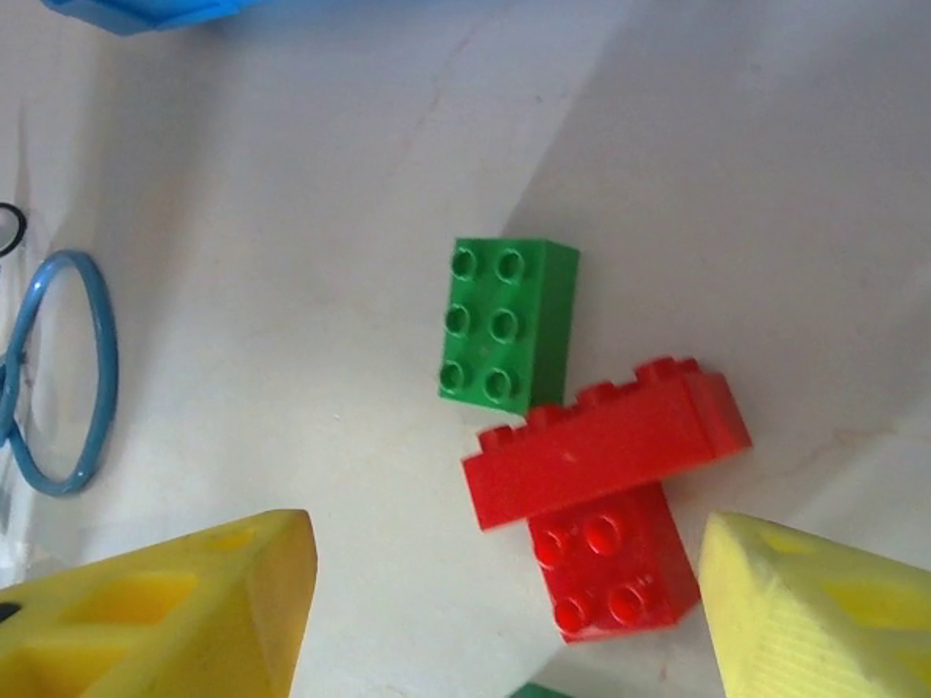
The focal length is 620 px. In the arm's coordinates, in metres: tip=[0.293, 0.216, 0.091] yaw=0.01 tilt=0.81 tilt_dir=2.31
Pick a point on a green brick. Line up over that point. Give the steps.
Green brick: pixel (508, 316)
Spot straight below the gripper: (633, 496)
Error right in the image ≈ -0.040 m
Error up in the image ≈ 0.042 m
Image right, in the arm's axes = (cos(yaw), sin(yaw)) = (cos(0.01), sin(0.01)) = (1.000, 0.010)
Image up, in the arm's axes = (-sin(yaw), cos(yaw)) = (-0.010, 1.000)
Move = error right · image right + error up · image up = -0.040 · (1.000, 0.010) + 0.042 · (-0.010, 1.000) = (-0.040, 0.042) m
New position = tip + move = (0.293, 0.216) + (-0.040, 0.042) = (0.253, 0.258) m
Length of the move = √((-0.040)² + 0.042²) = 0.058 m
Lined up before moving (within 0.02 m)? 0.058 ≥ 0.02, so no
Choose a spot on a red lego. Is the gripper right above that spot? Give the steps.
Red lego: pixel (640, 431)
Spot straight below the gripper: (633, 496)
Error right in the image ≈ 0.003 m
Error up in the image ≈ 0.014 m
Image right, in the arm's axes = (cos(yaw), sin(yaw)) = (cos(0.01), sin(0.01)) = (1.000, 0.010)
Image up, in the arm's axes = (-sin(yaw), cos(yaw)) = (-0.010, 1.000)
Move = error right · image right + error up · image up = 0.003 · (1.000, 0.010) + 0.014 · (-0.010, 1.000) = (0.003, 0.014) m
New position = tip + move = (0.293, 0.216) + (0.003, 0.014) = (0.296, 0.230) m
Length of the move = √(0.003² + 0.014²) = 0.014 m
Lined up (within 0.02 m)? 0.014 < 0.02, so yes
